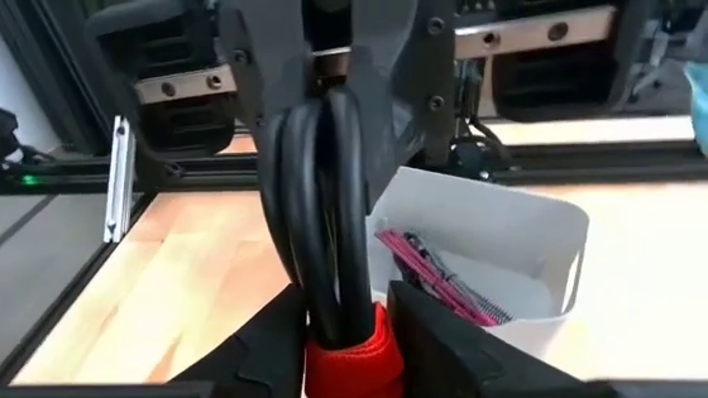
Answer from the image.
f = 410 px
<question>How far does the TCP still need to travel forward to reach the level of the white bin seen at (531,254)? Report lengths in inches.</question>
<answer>8.4</answer>
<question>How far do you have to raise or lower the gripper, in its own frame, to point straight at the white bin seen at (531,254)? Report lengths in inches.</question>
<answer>down by 3.3</answer>
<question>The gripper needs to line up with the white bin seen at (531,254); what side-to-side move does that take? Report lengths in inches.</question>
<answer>right by 6.7</answer>
